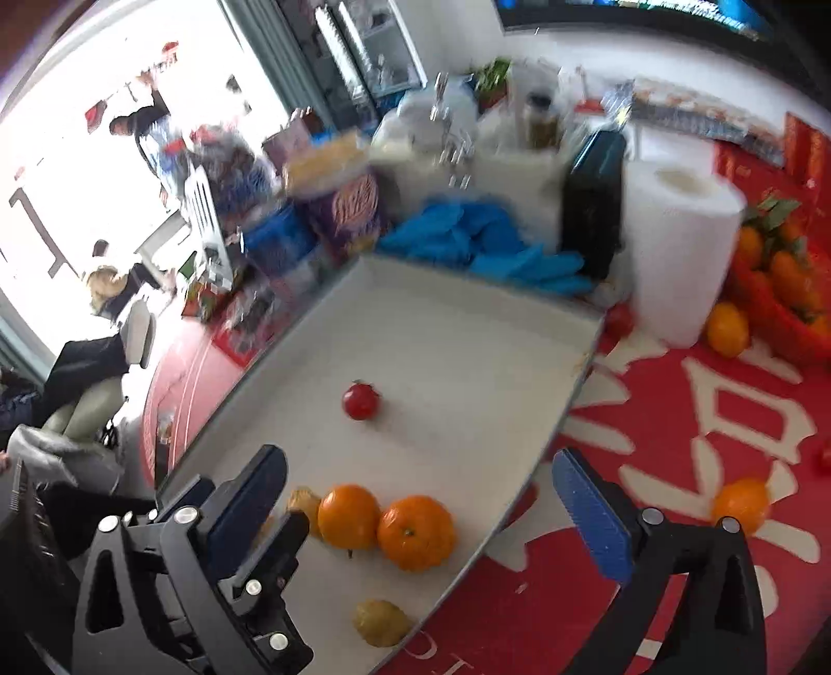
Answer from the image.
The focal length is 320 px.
Would swinging the camera right bring the paper towel roll closer to the middle of the image?
Answer:
yes
If the cherry tomato @ (362, 402) and the paper towel roll exchange spots in this image, where does the paper towel roll sit relative to the cherry tomato @ (362, 402), right or left?
Answer:
left
Suppose a person claims the cherry tomato @ (362, 402) is farther from the lens than the paper towel roll. Is that person wrong or right?
Answer:
right
Of the statements the paper towel roll is nearer or the cherry tomato @ (362, 402) is nearer, regarding closeness to the lens, which one holds?
Answer:
the paper towel roll is nearer
